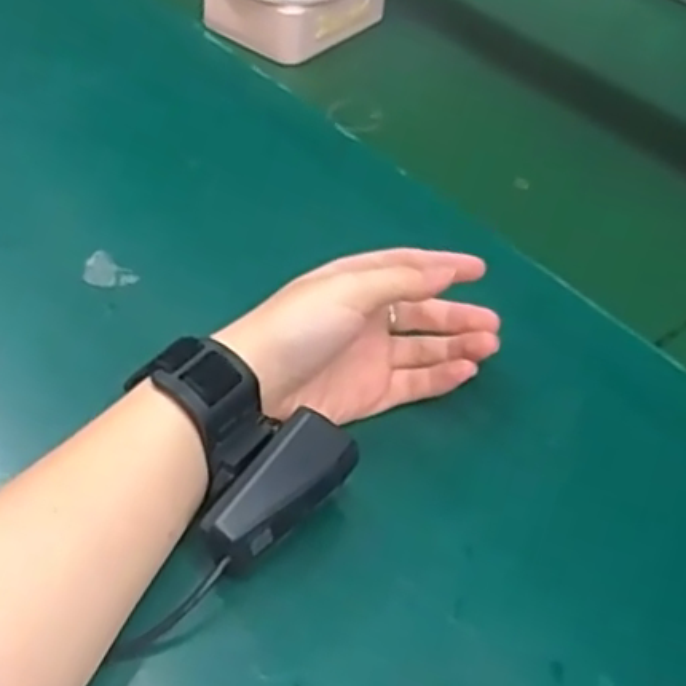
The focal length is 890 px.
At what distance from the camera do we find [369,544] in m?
0.38

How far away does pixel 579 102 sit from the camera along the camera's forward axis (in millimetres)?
712

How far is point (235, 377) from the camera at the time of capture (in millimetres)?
361

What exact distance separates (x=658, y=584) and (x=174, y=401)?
8.55 inches

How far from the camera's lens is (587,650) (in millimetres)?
360

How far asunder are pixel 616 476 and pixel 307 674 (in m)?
0.17

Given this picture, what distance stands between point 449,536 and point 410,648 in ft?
0.18

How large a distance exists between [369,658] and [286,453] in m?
0.09

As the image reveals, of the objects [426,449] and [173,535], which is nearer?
[173,535]

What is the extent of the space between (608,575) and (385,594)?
0.318ft

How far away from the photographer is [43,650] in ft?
0.93

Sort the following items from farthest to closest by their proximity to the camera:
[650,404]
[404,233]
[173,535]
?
[404,233]
[650,404]
[173,535]

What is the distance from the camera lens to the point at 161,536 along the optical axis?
33.7cm

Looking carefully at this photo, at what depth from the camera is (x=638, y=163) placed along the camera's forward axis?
0.65 metres

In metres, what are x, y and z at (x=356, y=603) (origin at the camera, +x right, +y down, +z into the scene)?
(0.005, 0.106, 0.363)

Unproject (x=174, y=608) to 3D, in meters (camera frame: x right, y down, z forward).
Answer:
(-0.066, 0.104, 0.343)

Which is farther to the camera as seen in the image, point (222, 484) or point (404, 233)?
point (404, 233)

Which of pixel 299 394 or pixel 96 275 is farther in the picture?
pixel 96 275

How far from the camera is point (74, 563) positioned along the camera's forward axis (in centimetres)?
29.7

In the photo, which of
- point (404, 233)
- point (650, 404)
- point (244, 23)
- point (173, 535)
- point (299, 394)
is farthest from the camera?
point (244, 23)

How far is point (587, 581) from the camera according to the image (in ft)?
1.25

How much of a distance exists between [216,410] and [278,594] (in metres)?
0.08

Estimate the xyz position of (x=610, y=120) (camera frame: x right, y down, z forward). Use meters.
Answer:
(0.198, -0.166, 0.694)
